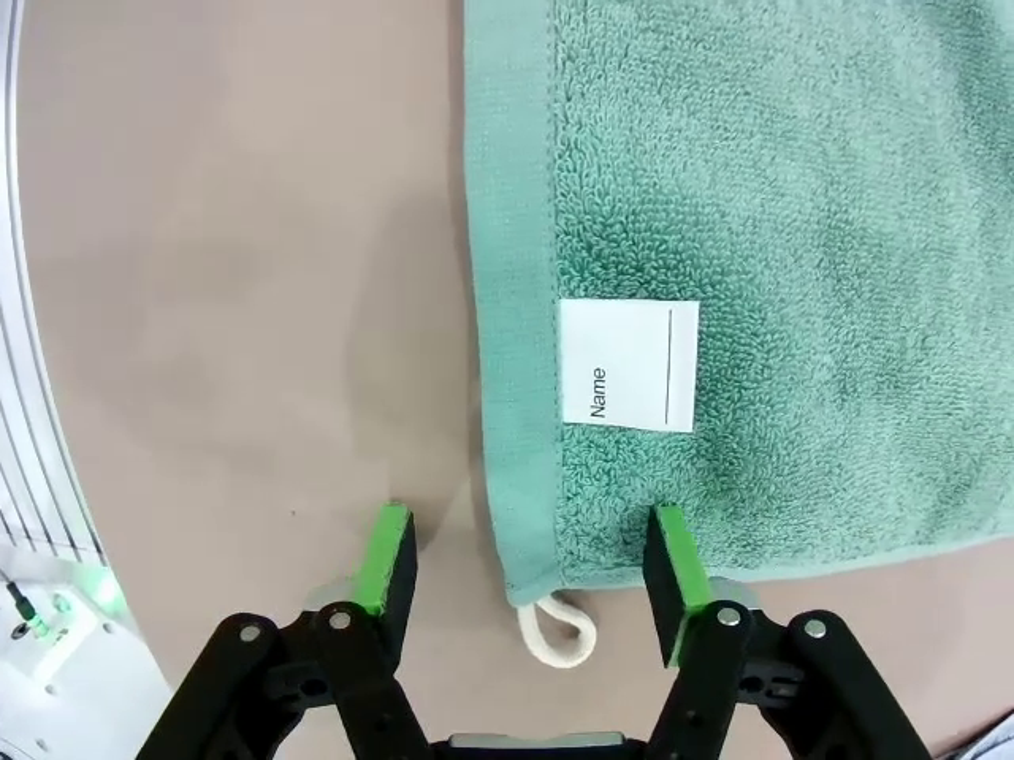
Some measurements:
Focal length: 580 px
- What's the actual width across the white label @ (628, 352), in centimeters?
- Approx. 3.2 cm.
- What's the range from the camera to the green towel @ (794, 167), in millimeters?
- Approx. 115 mm.
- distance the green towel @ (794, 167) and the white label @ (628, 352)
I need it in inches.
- Approx. 2.4 in.
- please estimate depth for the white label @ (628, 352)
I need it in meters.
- Approx. 0.132 m.
